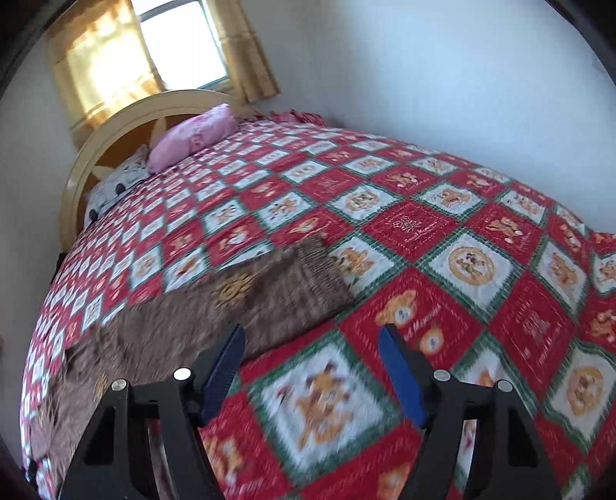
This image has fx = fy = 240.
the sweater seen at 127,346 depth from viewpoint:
23 cm
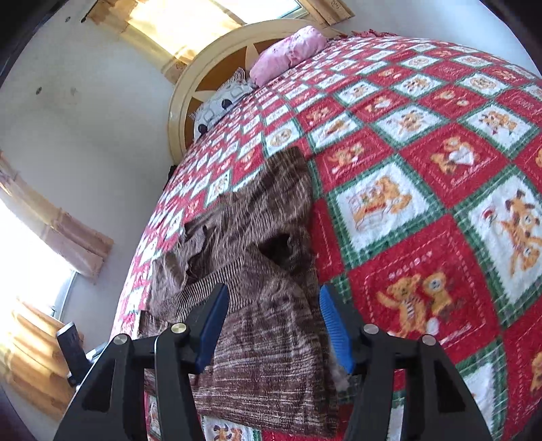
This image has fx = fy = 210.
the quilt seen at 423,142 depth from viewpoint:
16 cm
